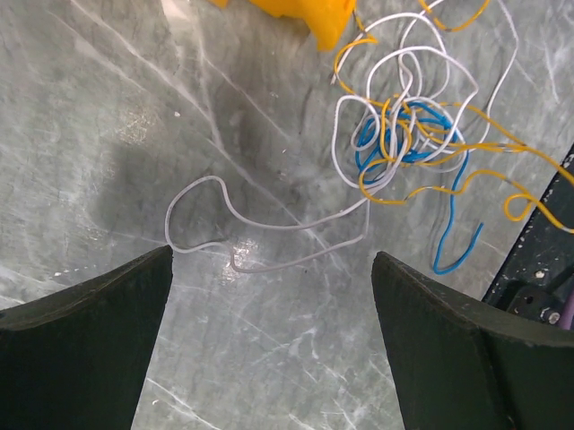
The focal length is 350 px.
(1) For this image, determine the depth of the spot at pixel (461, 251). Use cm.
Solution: 24.1 centimeters.
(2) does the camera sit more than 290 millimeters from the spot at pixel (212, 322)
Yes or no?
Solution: No.
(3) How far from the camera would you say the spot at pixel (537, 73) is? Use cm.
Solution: 22.0 centimeters.
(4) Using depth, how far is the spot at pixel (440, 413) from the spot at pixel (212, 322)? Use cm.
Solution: 14.8 centimeters.
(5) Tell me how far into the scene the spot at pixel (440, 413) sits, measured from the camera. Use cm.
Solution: 8.4 centimeters.
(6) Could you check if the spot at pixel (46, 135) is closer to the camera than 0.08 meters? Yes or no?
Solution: No.
